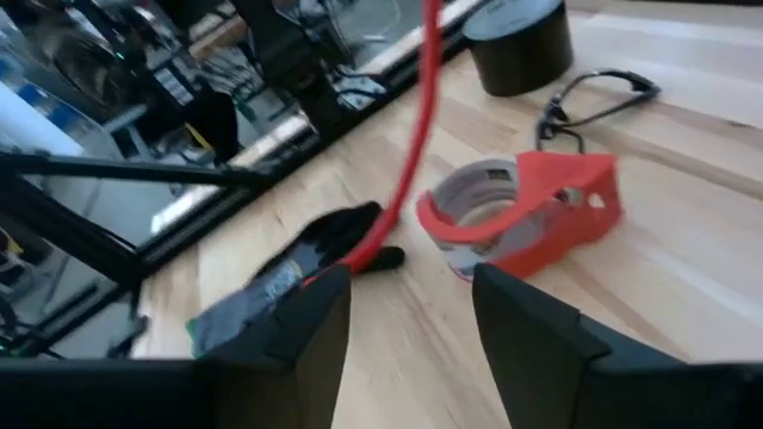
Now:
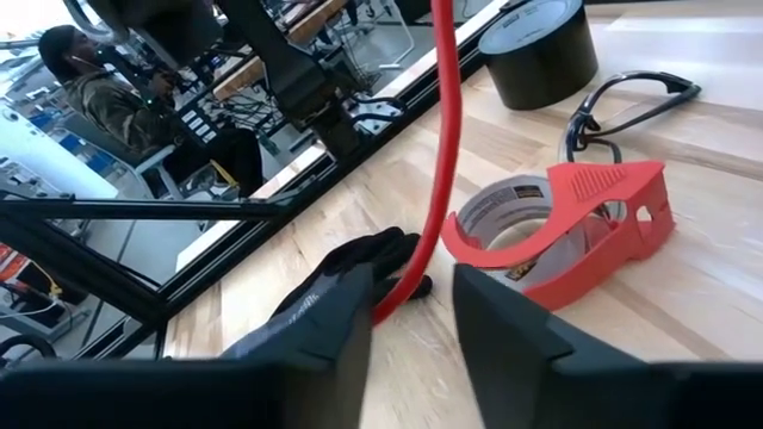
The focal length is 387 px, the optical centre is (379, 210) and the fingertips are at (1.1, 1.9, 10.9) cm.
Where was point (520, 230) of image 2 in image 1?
[488, 209]
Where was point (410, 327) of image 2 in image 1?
[382, 294]
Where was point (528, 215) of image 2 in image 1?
[497, 195]
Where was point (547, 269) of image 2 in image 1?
[509, 246]
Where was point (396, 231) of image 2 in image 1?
[375, 206]
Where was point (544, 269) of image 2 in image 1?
[506, 246]
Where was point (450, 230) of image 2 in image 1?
[424, 206]
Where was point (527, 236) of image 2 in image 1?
[494, 215]
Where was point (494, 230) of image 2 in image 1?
[465, 208]
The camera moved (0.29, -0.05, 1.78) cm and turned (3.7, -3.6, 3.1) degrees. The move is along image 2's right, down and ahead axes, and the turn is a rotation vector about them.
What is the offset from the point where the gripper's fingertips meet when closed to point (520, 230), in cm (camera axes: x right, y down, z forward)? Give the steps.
Same point in image 1: (488, 209)
Lens distortion: small
With the camera's turn undone = (488, 209) rotated by (-3.7, 3.6, -3.1) degrees = (515, 228)
Shift in x = 515 − 520 = -5 px, too small to triangulate
Estimated depth ≈ 30.7 cm
Right of the camera = (x − centre x) × depth ÷ focal length = (520 − 379) × 30.7 ÷ 387 = 11.2 cm
Down from the camera = (y − centre y) × depth ÷ focal length = (230 − 210) × 30.7 ÷ 387 = 1.6 cm
Offset = (right, down, depth) − fingertips = (11.2, 1.6, 30.7) − (1.1, 1.9, 10.9) = (10.1, -0.3, 19.8) cm
Between the fingers? no
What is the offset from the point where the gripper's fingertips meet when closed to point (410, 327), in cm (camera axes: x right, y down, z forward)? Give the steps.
Same point in image 1: (382, 294)
Lens distortion: small
With the camera's turn undone = (382, 294) rotated by (-3.7, 3.6, -3.1) degrees = (412, 320)
Shift in y = 320 − 327 = -7 px, too small to triangulate
Estimated depth ≈ 30.8 cm
Right of the camera = (x − centre x) × depth ÷ focal length = (410 − 379) × 30.8 ÷ 387 = 2.5 cm
Down from the camera = (y − centre y) × depth ÷ focal length = (327 − 210) × 30.8 ÷ 387 = 9.3 cm
Offset = (right, down, depth) − fingertips = (2.5, 9.3, 30.8) − (1.1, 1.9, 10.9) = (1.4, 7.4, 19.9) cm
Between the fingers? no
